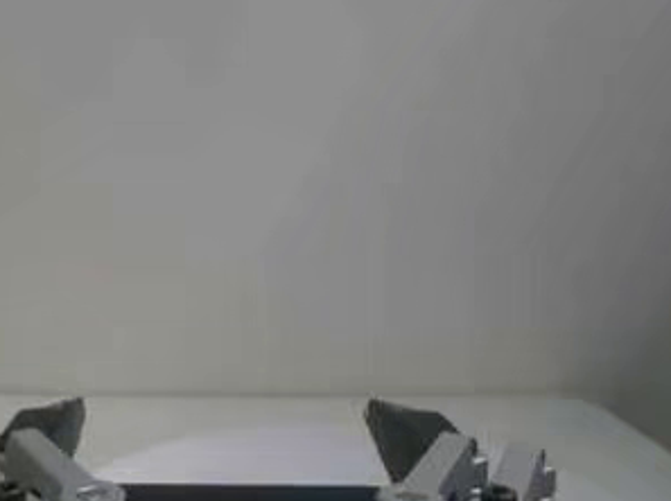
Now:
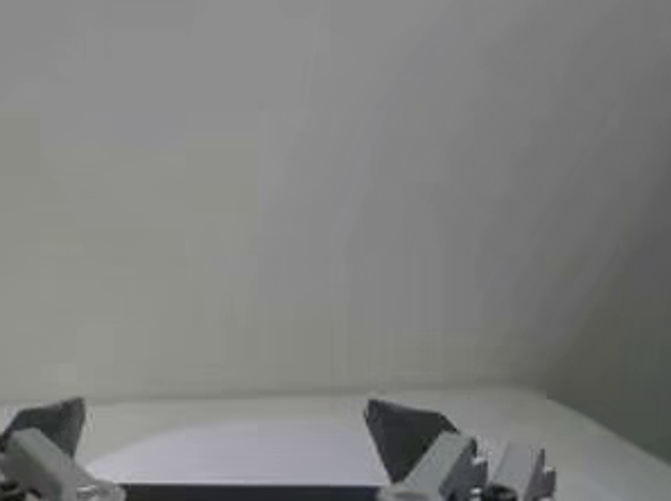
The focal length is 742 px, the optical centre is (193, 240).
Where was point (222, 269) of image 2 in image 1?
[254, 263]
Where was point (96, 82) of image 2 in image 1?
[126, 64]
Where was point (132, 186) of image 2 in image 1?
[161, 174]
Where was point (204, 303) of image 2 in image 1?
[234, 298]
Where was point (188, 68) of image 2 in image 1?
[223, 51]
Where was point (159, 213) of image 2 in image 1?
[189, 202]
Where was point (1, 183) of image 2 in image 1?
[27, 169]
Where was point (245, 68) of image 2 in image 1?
[283, 51]
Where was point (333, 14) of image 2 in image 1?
out of view
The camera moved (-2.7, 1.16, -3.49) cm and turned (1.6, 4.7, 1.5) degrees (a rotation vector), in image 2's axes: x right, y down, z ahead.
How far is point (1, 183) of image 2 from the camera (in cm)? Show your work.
In image 1: (27, 169)
Lens distortion: small
Without the rotation = (27, 169) rotated by (-1.6, -4.7, -1.5) degrees = (-39, 194)
Disparity in x = -39 − 1 = -40 px
Pixels from centre = -39 − 193 = -232 px
Depth = (focal length × move right − pixels from centre × move ahead) / disparity = (742 × (-2.7) − (-232) × (-3.49)) / (-40) = (-2003.4 − 809.68) / (-40) = -2813.08 / (-40) = 70.3 cm
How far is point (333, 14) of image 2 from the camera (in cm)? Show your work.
In image 1: out of view, so can't triangulate
Depth by eye ≈ 71.3 cm
